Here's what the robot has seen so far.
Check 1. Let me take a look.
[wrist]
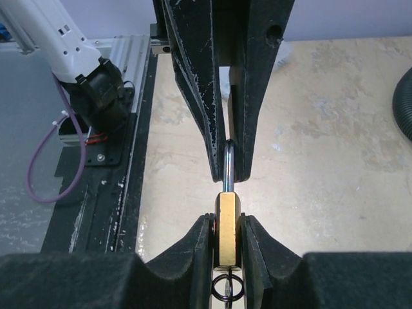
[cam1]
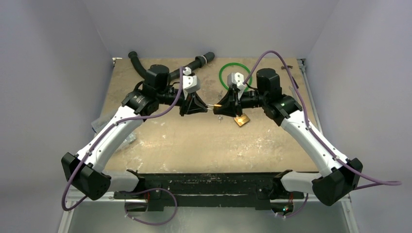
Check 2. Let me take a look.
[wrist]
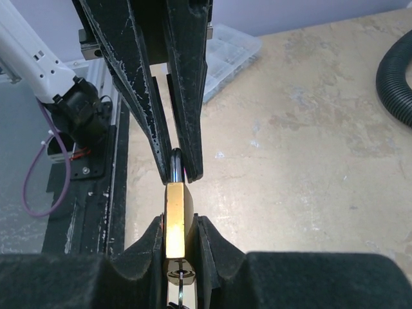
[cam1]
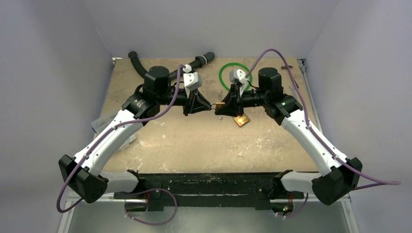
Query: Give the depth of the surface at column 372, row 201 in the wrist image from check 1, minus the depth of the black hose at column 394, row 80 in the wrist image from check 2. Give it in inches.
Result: -3.5 inches
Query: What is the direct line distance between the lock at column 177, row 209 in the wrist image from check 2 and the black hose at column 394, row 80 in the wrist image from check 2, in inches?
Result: 22.8 inches
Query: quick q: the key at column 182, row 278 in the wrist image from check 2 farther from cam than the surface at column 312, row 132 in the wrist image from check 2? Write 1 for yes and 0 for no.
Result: 0
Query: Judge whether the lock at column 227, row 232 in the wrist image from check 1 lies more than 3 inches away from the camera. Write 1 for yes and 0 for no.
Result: 1
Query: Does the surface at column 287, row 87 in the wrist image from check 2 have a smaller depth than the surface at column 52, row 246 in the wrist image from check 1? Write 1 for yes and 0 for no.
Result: 0
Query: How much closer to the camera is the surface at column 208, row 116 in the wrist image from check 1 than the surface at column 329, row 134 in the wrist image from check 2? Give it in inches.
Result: 15.3 inches
